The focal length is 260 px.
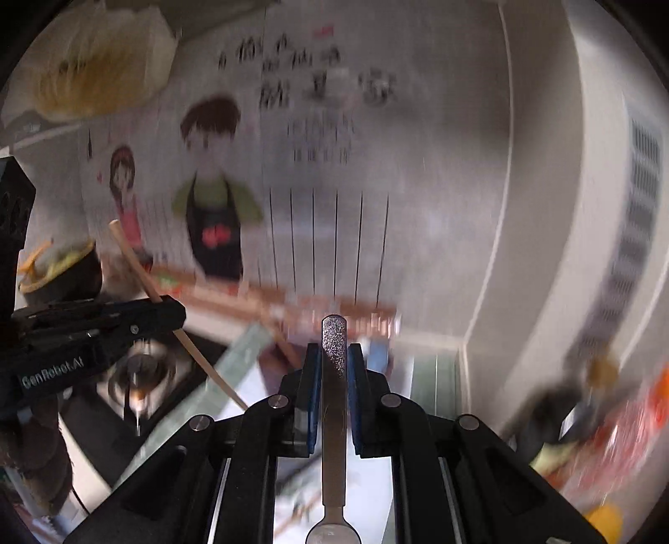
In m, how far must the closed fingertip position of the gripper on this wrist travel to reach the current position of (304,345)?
0.28

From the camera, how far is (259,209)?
0.44 m

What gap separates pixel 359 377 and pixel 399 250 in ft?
1.11

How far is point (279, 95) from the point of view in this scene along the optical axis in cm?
33.1

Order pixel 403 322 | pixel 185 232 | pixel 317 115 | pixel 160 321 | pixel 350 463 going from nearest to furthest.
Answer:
pixel 160 321
pixel 350 463
pixel 317 115
pixel 403 322
pixel 185 232

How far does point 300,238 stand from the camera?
0.45 meters

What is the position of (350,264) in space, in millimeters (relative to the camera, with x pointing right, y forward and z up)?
(29, 443, 34)

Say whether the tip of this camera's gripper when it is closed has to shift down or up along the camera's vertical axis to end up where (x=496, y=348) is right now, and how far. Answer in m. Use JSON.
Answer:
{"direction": "down", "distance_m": 0.051}

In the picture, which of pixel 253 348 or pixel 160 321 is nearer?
pixel 160 321

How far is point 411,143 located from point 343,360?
330 mm

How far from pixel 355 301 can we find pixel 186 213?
418 mm

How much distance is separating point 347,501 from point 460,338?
1.148 ft

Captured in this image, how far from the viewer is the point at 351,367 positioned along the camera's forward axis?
0.339 feet

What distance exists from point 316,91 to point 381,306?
38.6 cm

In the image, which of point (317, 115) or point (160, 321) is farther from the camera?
point (317, 115)

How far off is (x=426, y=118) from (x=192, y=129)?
43.7 cm

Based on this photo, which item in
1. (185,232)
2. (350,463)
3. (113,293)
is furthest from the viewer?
(113,293)

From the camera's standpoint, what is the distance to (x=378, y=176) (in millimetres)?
359

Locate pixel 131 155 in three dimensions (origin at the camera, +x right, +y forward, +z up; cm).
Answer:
(-55.0, 47.0, 34.8)

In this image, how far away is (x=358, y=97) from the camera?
0.30 metres

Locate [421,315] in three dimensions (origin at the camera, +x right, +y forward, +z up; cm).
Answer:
(15.9, 44.8, -5.7)

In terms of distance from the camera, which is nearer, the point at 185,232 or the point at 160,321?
the point at 160,321

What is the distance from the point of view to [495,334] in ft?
1.02

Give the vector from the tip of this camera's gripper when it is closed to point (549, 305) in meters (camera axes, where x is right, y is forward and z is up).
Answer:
(0.203, 0.050, 0.016)

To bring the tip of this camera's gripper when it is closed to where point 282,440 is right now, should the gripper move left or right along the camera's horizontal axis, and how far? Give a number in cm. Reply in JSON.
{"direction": "left", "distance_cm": 1.7}

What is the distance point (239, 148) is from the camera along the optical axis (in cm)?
39.4

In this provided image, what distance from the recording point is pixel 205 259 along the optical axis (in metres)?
0.54
